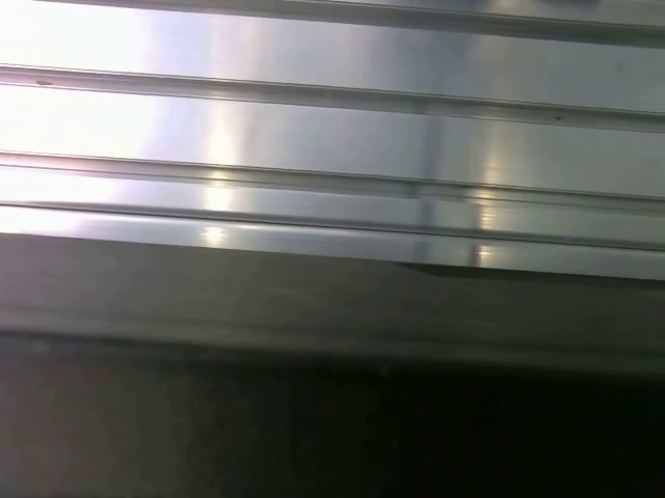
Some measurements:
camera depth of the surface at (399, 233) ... 0.179 metres.
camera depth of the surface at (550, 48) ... 0.190 metres.
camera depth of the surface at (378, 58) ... 0.188 metres.
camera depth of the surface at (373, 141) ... 0.199 metres.
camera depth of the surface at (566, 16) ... 0.190 metres.
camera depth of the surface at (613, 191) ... 0.208 metres.
